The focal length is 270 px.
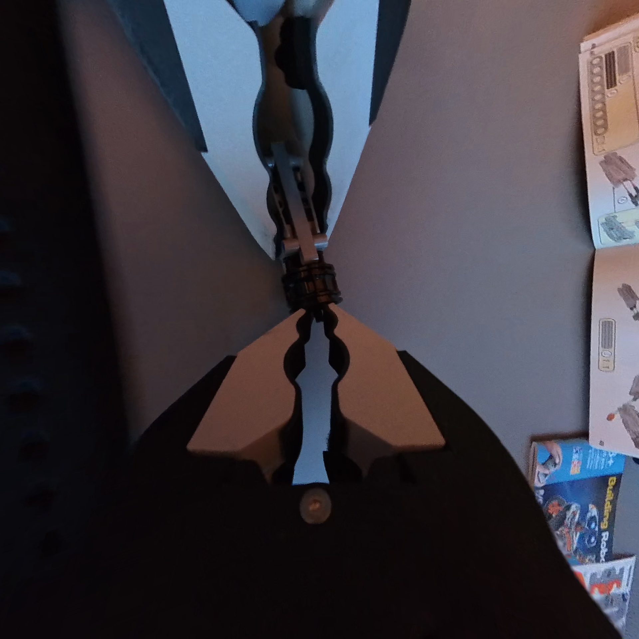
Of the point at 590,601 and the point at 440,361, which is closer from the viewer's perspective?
the point at 590,601

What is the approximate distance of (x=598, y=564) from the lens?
0.856 ft

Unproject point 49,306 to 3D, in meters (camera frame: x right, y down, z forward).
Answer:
(-0.112, -0.006, 0.112)

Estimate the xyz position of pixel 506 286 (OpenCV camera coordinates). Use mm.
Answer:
(151, -27, 216)

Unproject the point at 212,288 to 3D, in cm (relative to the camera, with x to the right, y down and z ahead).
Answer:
(-5.9, -1.7, 14.9)

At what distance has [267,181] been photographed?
0.380 feet

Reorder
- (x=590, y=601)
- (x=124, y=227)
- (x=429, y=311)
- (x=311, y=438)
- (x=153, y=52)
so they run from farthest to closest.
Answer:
(x=429, y=311) → (x=311, y=438) → (x=124, y=227) → (x=153, y=52) → (x=590, y=601)

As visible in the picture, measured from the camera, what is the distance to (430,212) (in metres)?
0.19

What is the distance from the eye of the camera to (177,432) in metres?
0.07

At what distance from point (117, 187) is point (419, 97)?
0.20 m

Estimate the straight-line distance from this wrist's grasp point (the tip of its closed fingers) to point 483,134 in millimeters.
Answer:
187

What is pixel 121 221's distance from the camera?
135 mm

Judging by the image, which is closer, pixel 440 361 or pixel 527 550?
pixel 527 550

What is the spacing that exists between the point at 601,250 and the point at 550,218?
0.212 feet

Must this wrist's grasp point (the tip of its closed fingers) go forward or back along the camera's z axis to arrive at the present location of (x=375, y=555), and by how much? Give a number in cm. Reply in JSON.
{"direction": "back", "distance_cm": 10.9}

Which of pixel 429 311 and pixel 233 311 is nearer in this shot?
pixel 233 311

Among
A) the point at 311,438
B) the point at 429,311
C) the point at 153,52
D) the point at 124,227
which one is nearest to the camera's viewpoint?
the point at 153,52

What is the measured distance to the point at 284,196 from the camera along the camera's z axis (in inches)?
5.50

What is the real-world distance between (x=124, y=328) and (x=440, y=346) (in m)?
0.20

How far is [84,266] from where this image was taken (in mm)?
122

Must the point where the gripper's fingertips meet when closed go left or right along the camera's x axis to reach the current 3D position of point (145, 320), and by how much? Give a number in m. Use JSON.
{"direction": "left", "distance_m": 0.089}

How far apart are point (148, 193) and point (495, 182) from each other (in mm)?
240

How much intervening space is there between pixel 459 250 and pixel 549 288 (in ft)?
0.33

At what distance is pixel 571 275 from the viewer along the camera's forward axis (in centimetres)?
24.0

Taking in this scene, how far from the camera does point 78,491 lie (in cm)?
11.6

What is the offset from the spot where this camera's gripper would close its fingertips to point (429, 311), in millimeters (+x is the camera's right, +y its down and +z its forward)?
(81, 7, 42)

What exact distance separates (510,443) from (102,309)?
0.30 meters
